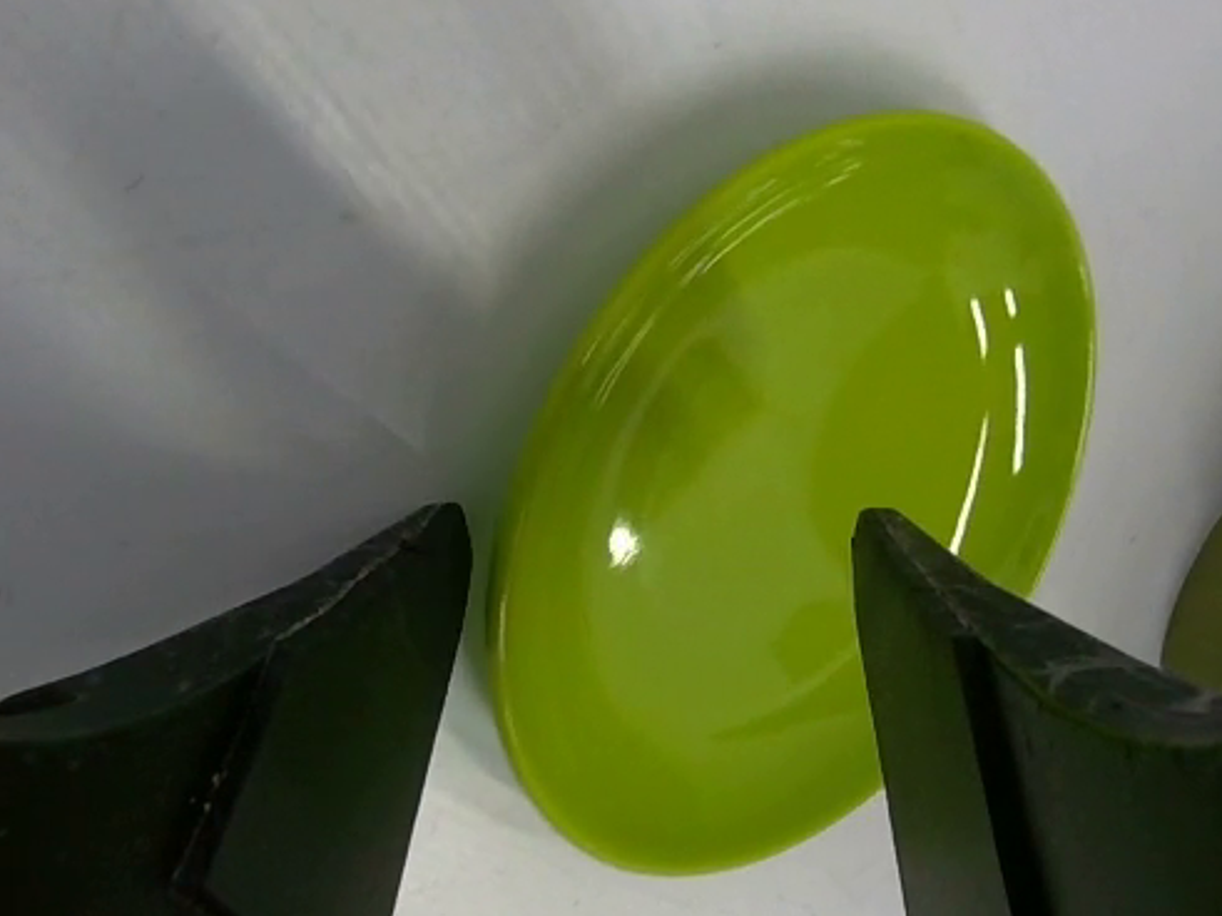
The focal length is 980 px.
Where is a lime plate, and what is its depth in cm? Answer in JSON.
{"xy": [859, 332], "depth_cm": 18.4}
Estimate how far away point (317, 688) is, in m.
0.094
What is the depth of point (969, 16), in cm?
18.7
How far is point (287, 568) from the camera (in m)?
0.139
